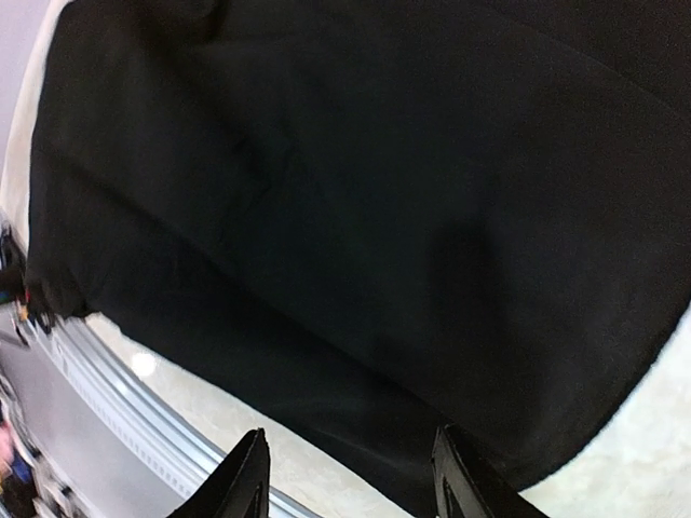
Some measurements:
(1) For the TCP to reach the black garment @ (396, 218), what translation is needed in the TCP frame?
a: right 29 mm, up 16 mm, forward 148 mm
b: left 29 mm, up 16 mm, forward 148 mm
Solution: a
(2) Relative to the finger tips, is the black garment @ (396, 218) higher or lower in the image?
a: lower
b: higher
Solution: b
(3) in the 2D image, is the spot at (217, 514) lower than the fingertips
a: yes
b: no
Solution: a
